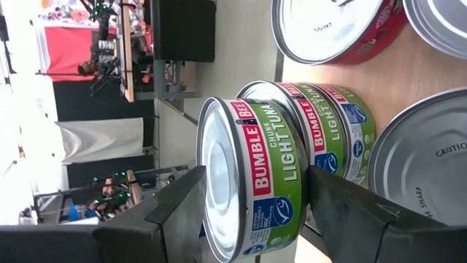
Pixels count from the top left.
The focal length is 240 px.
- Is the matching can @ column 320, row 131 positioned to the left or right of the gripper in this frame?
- Right.
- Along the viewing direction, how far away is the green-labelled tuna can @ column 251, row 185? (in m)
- 0.093 m.
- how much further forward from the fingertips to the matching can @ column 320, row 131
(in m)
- 0.019 m.
